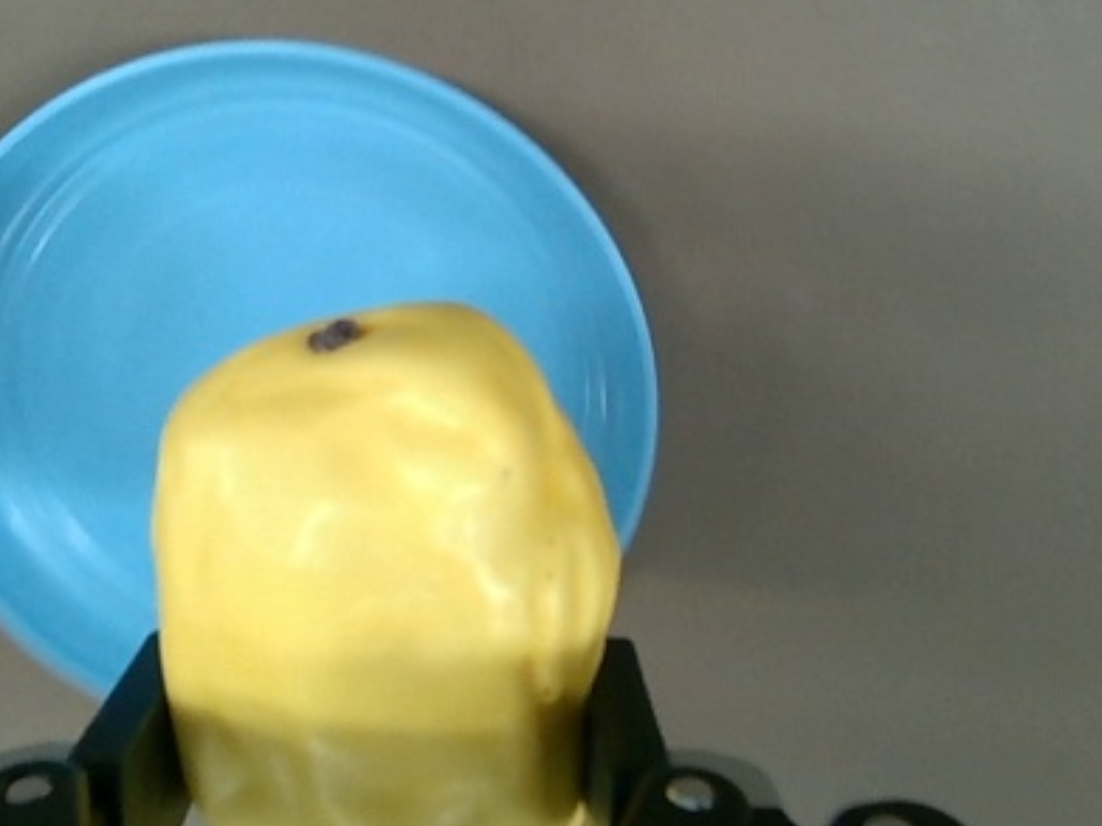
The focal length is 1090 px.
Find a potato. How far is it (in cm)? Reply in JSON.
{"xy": [384, 615], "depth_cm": 12.8}
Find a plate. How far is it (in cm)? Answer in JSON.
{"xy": [69, 291], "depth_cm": 29.1}
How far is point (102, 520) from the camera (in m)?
0.311
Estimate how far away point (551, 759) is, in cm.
13.6
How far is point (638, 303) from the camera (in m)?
0.283
